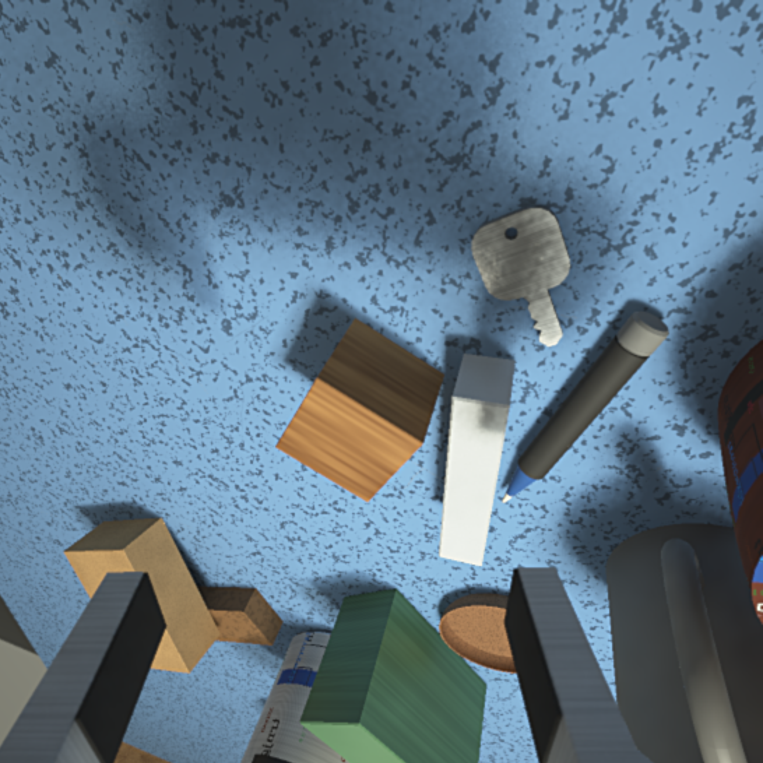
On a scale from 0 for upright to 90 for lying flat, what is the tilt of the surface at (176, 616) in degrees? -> 0 degrees
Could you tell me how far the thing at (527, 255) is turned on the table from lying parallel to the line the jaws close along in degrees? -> 63 degrees
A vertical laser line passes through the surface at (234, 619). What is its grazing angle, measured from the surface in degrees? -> 90 degrees
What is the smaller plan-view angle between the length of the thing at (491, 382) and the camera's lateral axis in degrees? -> 89 degrees
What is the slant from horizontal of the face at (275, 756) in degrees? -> 90 degrees
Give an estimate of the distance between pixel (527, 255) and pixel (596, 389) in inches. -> 2.0 inches
